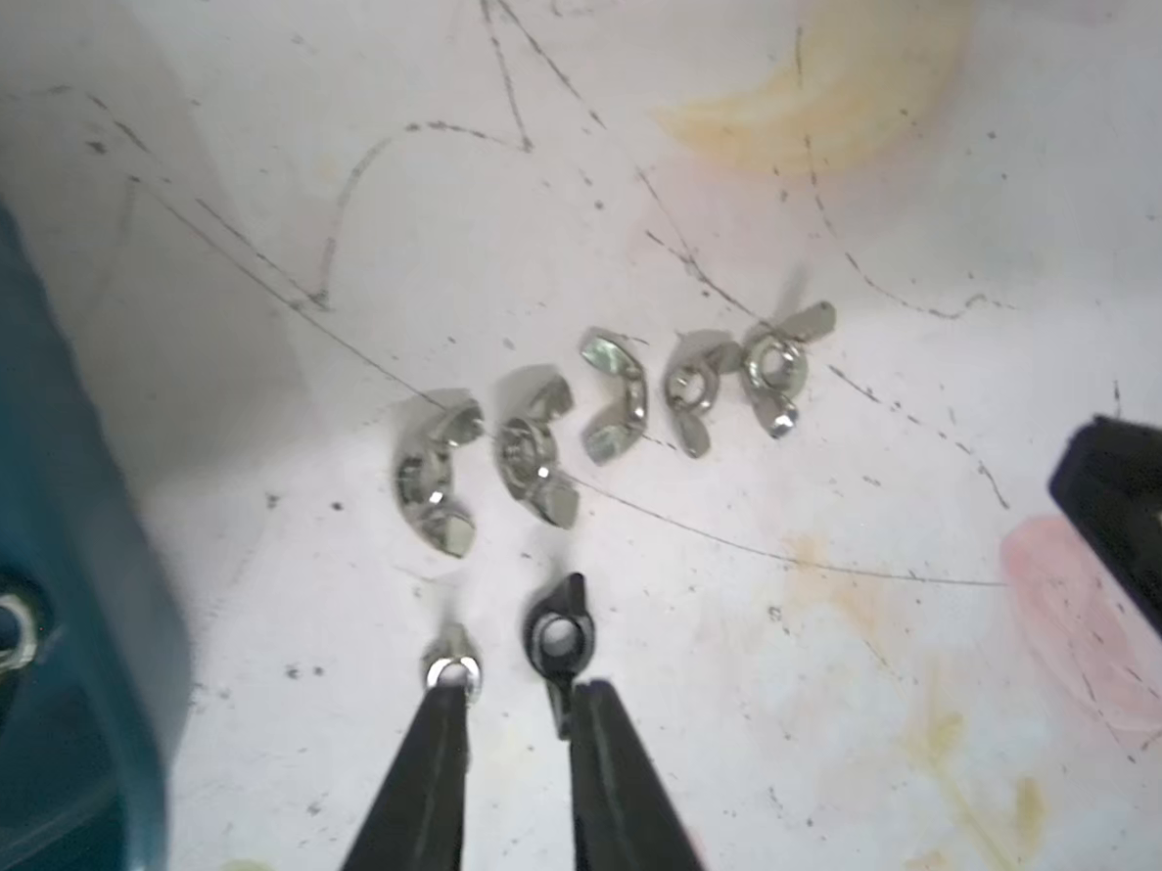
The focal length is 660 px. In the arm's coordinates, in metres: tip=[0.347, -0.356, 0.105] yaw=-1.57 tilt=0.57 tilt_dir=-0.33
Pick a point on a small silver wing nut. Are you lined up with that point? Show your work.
Small silver wing nut: at (452, 662)
Going straight down, the gripper lands at: (453, 568)
Offset right in the picture ≈ 0.000 m
Offset up in the picture ≈ -0.025 m
Picture right, in the arm's axes = (cos(yaw), sin(yaw)) = (cos(-1.57), sin(-1.57)) = (0.001, -1.000)
Picture up, in the arm's axes = (-sin(yaw), cos(yaw)) = (1.000, 0.001)
Move = offset right × picture right + offset up × picture up = 0.000 × (0.001, -1.000) + (-0.025) × (1.000, 0.001) = (-0.025, 0.000) m
Target = tip + move = (0.347, -0.356) + (-0.025, 0.000) = (0.322, -0.356) m
Length of the move = √((-0.025)² + 0.000²) = 0.025 m
Lined up (within 0.02 m)? 0.025 ≥ 0.02, so no
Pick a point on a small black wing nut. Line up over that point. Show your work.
Small black wing nut: at (562, 641)
Going straight down, the gripper lands at: (453, 568)
Offset right in the picture ≈ 0.031 m
Offset up in the picture ≈ -0.021 m
Picture right, in the arm's axes = (cos(yaw), sin(yaw)) = (cos(-1.57), sin(-1.57)) = (0.001, -1.000)
Picture up, in the arm's axes = (-sin(yaw), cos(yaw)) = (1.000, 0.001)
Move = offset right × picture right + offset up × picture up = 0.031 × (0.001, -1.000) + (-0.021) × (1.000, 0.001) = (-0.021, -0.031) m
Target = tip + move = (0.347, -0.356) + (-0.021, -0.031) = (0.326, -0.387) m
Length of the move = √((-0.021)² + (-0.031)²) = 0.037 m
Already lined up (within 0.02 m)? 0.037 ≥ 0.02, so no
